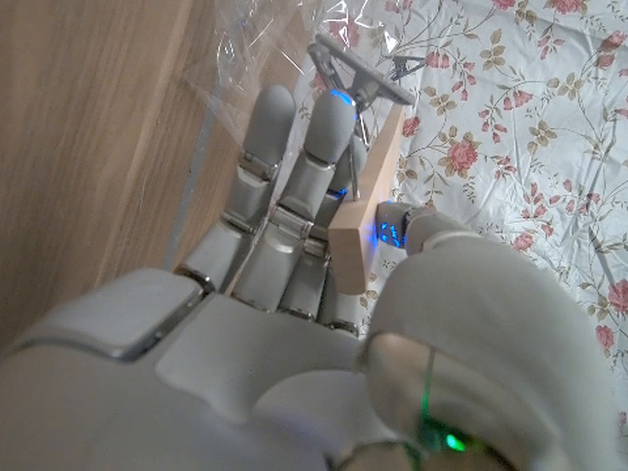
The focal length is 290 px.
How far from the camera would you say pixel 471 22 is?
581mm

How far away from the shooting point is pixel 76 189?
0.659 ft

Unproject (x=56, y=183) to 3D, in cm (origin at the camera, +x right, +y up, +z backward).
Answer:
(-16.1, 3.0, -18.8)

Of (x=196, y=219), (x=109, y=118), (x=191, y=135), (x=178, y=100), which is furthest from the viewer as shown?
(x=196, y=219)

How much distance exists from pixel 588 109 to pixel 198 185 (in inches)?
28.87

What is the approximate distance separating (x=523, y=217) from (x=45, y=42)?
2.274 ft

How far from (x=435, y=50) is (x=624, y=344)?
66.8cm

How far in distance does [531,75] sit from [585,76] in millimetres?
102

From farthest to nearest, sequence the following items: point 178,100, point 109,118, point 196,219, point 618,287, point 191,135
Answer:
point 618,287 → point 196,219 → point 191,135 → point 178,100 → point 109,118

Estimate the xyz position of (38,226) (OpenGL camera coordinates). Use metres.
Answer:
(-0.170, 0.004, -0.184)

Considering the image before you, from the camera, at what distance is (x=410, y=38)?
1.958 feet

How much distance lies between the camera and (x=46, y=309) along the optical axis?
20.4 centimetres

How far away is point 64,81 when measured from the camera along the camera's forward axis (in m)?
0.176

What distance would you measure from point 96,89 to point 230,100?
0.185 metres

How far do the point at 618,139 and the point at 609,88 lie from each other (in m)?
0.096

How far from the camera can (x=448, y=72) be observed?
598 mm

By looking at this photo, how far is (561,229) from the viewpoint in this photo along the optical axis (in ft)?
1.853

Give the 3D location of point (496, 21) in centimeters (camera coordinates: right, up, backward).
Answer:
(35.9, 38.7, -57.5)

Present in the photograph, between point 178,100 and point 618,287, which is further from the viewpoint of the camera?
point 618,287

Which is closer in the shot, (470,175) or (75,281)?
(75,281)

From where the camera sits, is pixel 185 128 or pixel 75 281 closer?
pixel 75 281

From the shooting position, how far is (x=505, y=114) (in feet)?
1.921

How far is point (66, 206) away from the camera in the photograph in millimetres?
198
